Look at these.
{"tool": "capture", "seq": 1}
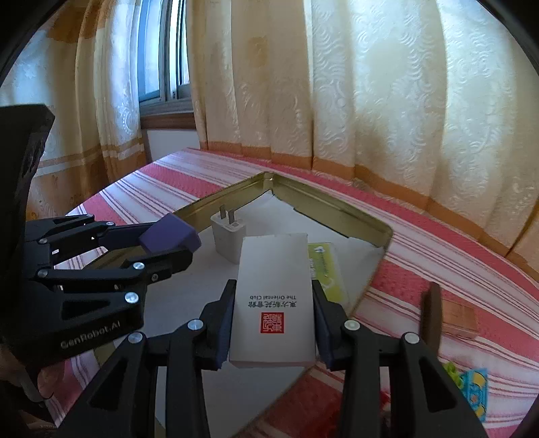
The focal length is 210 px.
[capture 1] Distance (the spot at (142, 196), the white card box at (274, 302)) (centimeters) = 36.1
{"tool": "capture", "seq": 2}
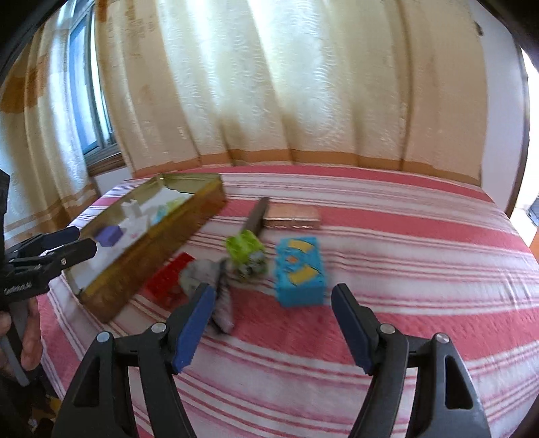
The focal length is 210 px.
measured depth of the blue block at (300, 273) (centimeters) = 17.1
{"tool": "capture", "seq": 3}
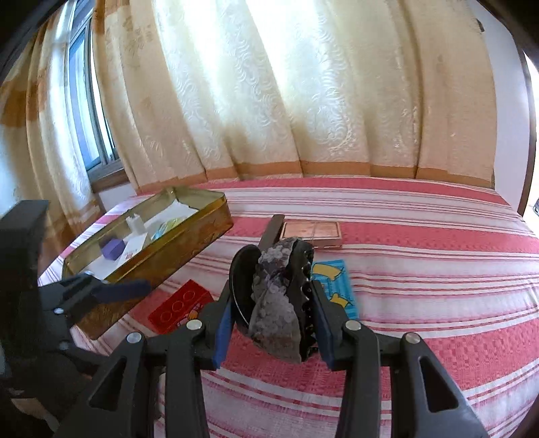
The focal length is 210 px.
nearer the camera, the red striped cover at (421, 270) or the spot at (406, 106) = red striped cover at (421, 270)
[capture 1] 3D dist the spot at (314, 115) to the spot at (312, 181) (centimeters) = 12.8
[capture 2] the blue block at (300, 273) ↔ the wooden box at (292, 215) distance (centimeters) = 11.2
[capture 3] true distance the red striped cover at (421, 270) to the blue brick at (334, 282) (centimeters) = 11.4
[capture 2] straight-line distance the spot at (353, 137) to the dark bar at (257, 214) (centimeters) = 29.1
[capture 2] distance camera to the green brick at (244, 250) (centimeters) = 19.2
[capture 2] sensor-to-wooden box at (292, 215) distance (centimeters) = 26.8
